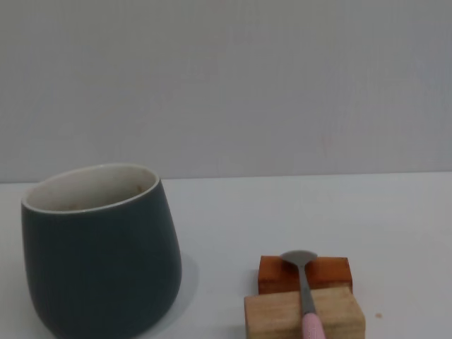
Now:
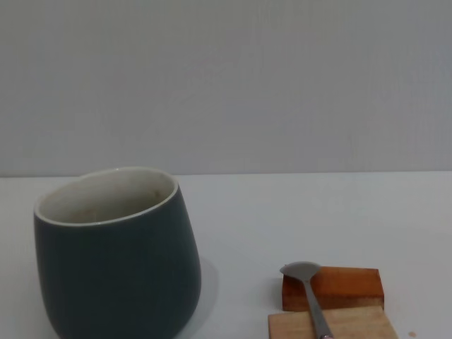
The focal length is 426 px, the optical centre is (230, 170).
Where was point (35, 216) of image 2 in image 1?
[23, 206]
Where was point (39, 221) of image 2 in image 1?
[26, 210]
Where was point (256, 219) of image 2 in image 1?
[234, 217]
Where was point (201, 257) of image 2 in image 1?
[182, 252]
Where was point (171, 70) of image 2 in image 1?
[152, 76]
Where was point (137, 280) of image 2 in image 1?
[121, 265]
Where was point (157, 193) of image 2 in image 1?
[139, 187]
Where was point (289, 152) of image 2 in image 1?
[266, 155]
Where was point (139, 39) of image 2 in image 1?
[121, 46]
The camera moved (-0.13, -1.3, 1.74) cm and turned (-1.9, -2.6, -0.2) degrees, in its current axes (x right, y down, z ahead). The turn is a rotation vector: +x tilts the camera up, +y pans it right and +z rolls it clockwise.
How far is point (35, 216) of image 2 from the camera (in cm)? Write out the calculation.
Match in image 1: (23, 206)
Lens distortion: small
Without the rotation = (23, 206) rotated by (1.9, 2.6, 0.2) degrees = (47, 191)
Shift in y = 191 - 216 = -25 px
Pixels from centre = 191 - 170 = 21 px
Depth = (focal length * move down - pixels from centre * move ahead) / shift = (426 * (-1.3) - 21 * 1.74) / (-25) = (-553.8 - 36.54) / (-25) = -590.34 / (-25) = 23.6 cm
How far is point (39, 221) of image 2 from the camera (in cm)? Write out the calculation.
Match in image 1: (26, 210)
Lens distortion: small
Without the rotation = (26, 210) rotated by (1.9, 2.6, 0.2) degrees = (50, 194)
Shift in y = 194 - 221 = -27 px
Pixels from centre = 194 - 170 = 24 px
Depth = (focal length * move down - pixels from centre * move ahead) / shift = (426 * (-1.3) - 24 * 1.74) / (-27) = (-553.8 - 41.76) / (-27) = -595.56 / (-27) = 22.1 cm
